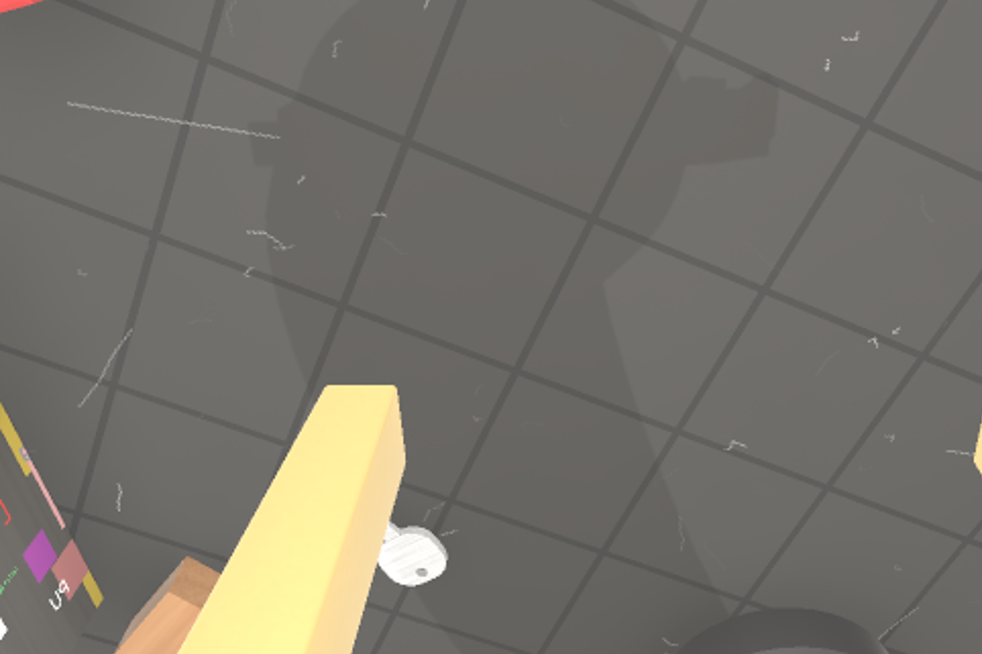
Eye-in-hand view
[request] Based on this wrist cam shot, is the block at pixel (168, 620) left of where the TCP is now? Yes or no?
[reply] yes
[request] to reach the key do the jaws go right? Yes or no?
[reply] no
[request] Teleop check — nudging the hand 8cm forward, would it still be short of the block at pixel (168, 620)? Yes or no?
[reply] yes
[request] Operator question: how far should I jog the arm left/right and up/down to center on the surface at (512, 11)? Answer in a sentence.
[reply] Jog 3.1cm to the left and 1.3cm up.
